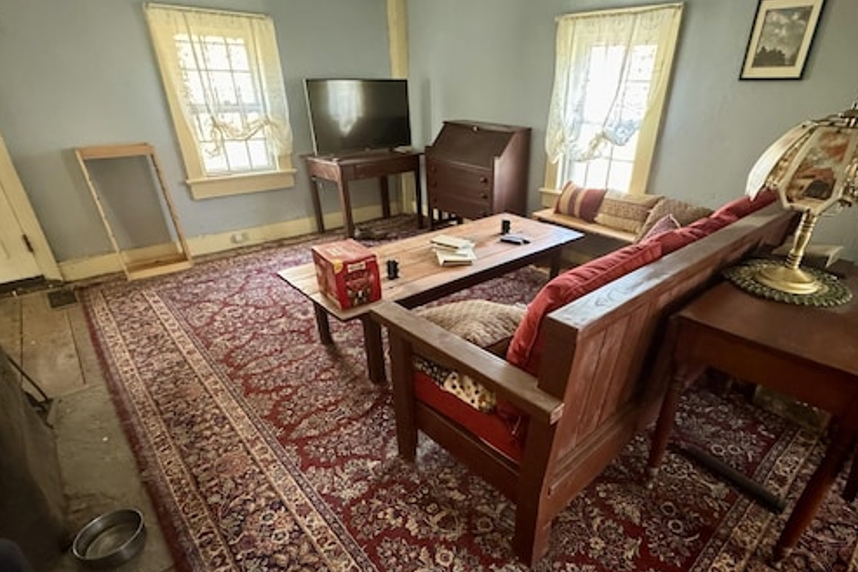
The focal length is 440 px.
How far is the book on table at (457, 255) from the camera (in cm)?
231.1
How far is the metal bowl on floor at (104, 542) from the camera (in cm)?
140.4
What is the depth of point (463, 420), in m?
1.350
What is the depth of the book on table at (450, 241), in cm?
243.9
